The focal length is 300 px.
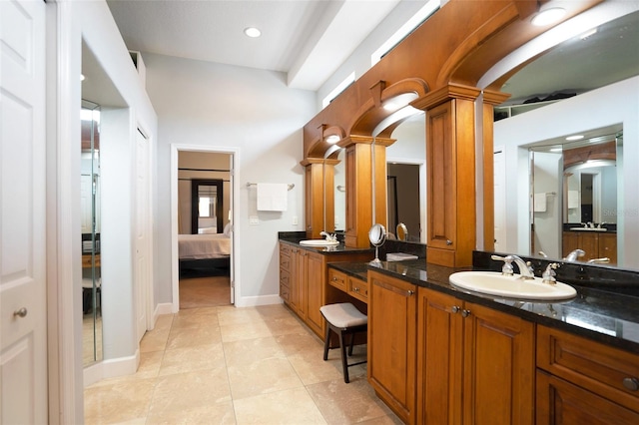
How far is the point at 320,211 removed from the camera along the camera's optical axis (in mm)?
4137

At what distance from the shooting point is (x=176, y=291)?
3.90m

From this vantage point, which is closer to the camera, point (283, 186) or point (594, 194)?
point (594, 194)

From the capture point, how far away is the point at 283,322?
11.5 ft

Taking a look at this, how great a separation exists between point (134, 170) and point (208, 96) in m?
2.00

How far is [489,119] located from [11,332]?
2525 millimetres

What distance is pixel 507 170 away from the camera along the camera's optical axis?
1939 mm

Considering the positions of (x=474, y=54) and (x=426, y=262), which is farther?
(x=426, y=262)

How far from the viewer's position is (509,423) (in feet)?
3.58

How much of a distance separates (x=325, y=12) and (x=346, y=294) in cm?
276

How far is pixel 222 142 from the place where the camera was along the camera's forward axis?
4.11 m

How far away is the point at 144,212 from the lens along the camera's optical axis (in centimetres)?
313

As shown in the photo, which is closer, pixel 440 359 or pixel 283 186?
pixel 440 359

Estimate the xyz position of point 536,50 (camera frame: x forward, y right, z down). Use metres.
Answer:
(1.59, 1.14, -0.85)

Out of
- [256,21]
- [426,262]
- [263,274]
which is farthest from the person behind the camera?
[263,274]

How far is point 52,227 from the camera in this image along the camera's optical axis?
1.27m

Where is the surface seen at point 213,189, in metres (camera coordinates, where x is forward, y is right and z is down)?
(7.59, -2.65, -0.58)

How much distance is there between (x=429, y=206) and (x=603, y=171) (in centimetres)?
88

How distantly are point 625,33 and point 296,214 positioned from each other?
3.60 m

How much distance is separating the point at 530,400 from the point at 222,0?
143 inches

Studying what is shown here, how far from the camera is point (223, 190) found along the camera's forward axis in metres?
7.66

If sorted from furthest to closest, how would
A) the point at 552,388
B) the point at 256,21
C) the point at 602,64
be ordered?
1. the point at 256,21
2. the point at 602,64
3. the point at 552,388

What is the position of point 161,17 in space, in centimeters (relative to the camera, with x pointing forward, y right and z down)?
(314, -163, -201)
